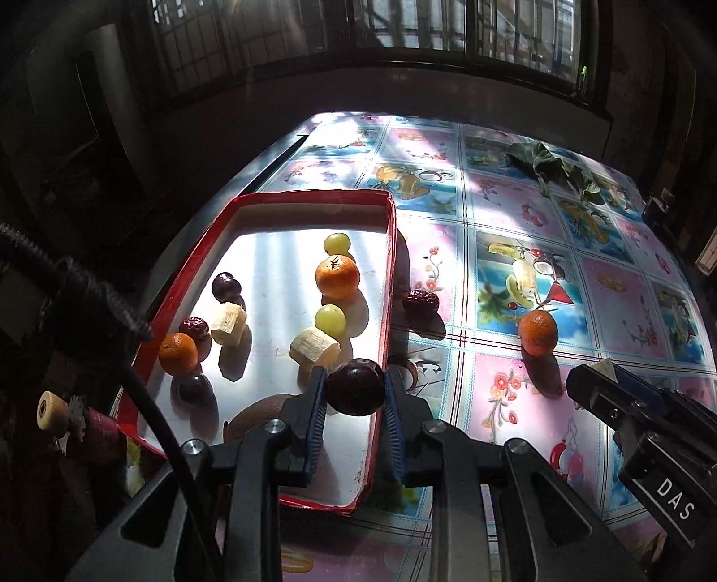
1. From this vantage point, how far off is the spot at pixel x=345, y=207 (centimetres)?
Approximately 29.8 cm.
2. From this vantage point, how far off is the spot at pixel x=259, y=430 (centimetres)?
Approximately 7.5 cm.
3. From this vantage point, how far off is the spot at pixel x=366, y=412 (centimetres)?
Approximately 11.0 cm.
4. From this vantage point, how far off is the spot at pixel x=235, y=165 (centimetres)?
Approximately 137.0 cm.
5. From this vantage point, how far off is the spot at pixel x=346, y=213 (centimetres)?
Approximately 29.9 cm.
